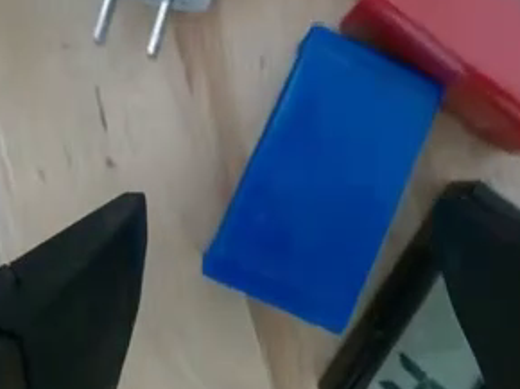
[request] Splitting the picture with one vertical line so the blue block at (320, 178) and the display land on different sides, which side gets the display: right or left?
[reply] right
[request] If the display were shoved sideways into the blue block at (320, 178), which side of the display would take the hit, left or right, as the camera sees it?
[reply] left
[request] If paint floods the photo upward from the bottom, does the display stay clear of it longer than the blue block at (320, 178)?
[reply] no
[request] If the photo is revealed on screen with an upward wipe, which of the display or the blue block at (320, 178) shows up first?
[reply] the display
